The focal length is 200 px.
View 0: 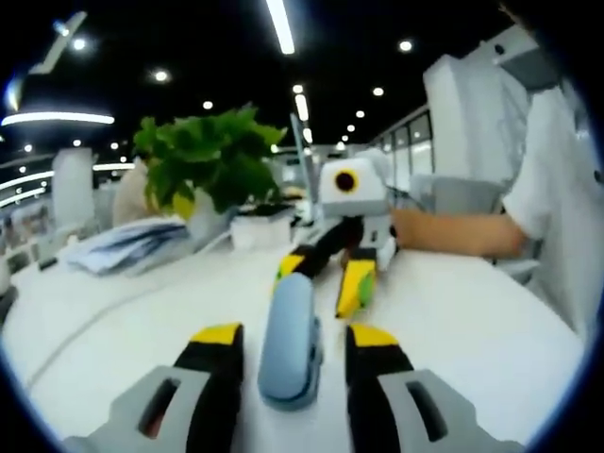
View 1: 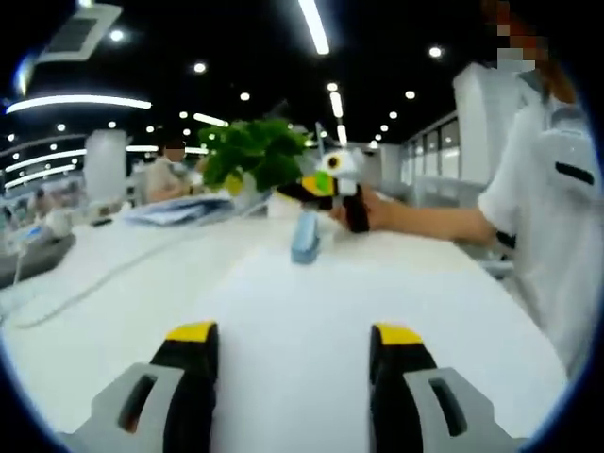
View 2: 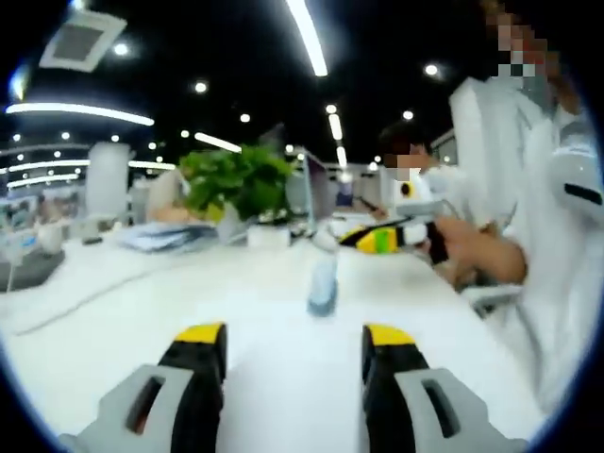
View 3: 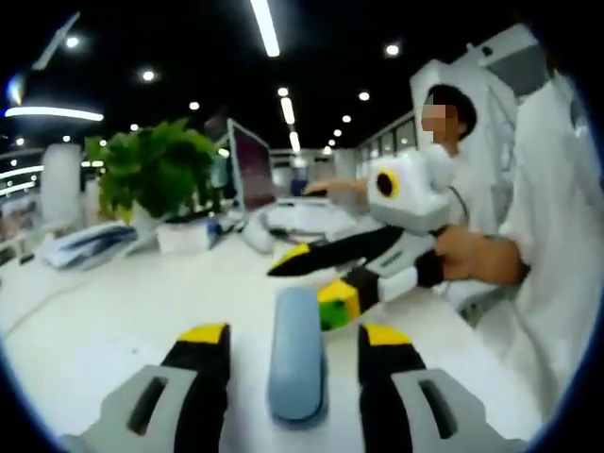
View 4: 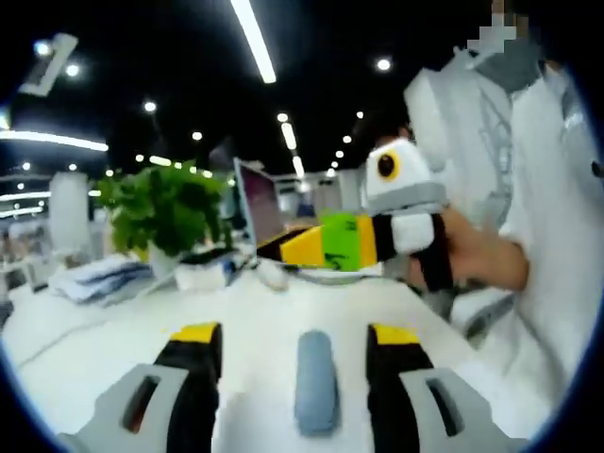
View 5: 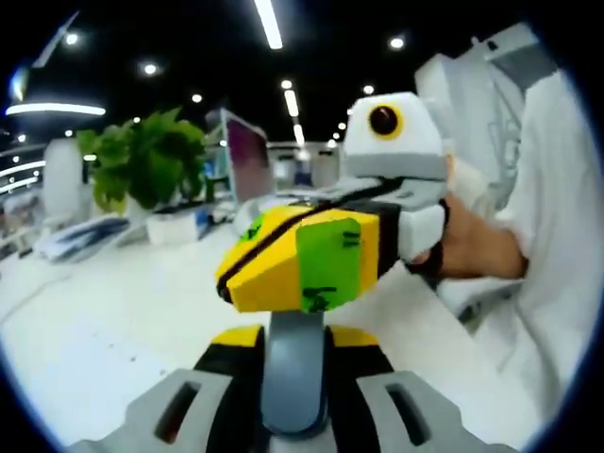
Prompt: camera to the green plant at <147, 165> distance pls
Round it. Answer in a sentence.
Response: It's roughly 10in from the lens.

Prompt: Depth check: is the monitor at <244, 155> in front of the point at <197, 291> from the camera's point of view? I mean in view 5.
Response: no

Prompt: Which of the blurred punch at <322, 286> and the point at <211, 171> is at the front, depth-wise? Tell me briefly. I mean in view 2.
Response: The blurred punch at <322, 286>, it seems.

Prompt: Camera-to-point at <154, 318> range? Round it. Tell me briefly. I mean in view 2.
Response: 6in.

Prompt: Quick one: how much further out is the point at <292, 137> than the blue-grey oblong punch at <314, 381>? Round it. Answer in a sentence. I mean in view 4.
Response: The gap is 173in.

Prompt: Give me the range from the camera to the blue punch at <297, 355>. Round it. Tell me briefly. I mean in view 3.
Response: Close to 3in.

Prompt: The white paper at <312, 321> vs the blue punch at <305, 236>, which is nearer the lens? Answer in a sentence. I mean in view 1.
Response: Pretty sure it's the white paper.

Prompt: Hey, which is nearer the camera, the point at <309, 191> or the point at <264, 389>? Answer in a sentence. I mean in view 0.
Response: The point at <264, 389> is nearer the lens.

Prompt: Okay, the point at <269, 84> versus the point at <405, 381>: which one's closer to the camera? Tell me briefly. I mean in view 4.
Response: Looks like the point at <405, 381>.

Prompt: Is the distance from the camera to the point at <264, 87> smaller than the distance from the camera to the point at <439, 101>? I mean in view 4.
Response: no

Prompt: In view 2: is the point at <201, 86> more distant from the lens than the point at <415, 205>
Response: yes

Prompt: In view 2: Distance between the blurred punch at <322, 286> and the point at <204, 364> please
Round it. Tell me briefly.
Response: Close to 6in.

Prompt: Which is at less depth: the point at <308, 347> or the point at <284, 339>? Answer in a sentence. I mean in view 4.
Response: The point at <308, 347> is nearer the lens.

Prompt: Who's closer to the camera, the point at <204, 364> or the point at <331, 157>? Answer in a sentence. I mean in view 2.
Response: It's the point at <204, 364>.

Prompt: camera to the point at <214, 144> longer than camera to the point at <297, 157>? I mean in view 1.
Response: no

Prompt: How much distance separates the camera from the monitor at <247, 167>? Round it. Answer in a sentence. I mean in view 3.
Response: The camera is 18in from the monitor at <247, 167>.

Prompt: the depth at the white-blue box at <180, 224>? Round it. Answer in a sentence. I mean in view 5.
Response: I'd estimate 11in.

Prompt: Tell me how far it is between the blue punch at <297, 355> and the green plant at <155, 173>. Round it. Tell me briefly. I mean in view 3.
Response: Roughly 13in.

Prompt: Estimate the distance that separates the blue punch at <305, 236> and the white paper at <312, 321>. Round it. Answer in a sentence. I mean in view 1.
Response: I'd say 4in.

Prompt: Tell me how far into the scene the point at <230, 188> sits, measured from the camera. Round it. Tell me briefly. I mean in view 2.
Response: 17in from the camera.

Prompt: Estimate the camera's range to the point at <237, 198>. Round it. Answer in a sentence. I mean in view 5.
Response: The point at <237, 198> sits about 16in away.

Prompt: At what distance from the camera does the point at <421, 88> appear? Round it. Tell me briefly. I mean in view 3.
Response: Depth: 73in.

